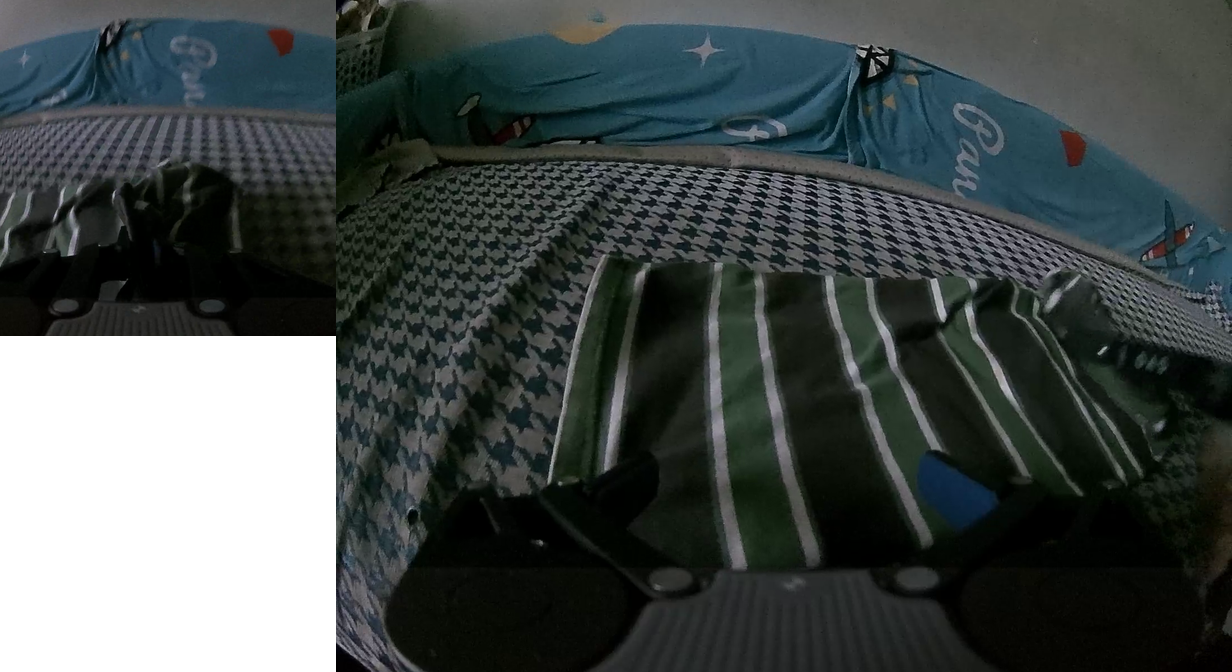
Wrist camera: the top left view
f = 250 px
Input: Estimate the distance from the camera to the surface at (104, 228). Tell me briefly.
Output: Maybe 19.5 centimeters.
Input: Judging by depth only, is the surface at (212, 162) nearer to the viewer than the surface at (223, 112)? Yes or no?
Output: yes
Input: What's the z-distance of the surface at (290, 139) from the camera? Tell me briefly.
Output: Close to 33.6 centimeters.
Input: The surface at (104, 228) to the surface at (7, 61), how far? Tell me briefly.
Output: Estimated: 48.9 centimeters.
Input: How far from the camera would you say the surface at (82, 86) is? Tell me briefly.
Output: Estimated at 43.6 centimeters.
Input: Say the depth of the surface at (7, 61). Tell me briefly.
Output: Roughly 44.0 centimeters from the viewpoint.
